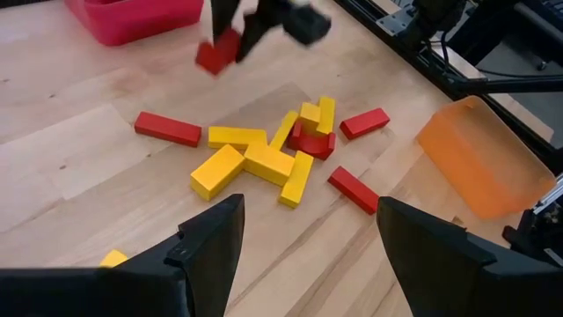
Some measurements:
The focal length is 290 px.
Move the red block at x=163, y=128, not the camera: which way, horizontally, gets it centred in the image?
right
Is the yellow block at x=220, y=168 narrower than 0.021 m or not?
no
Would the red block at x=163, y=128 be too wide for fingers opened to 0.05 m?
no
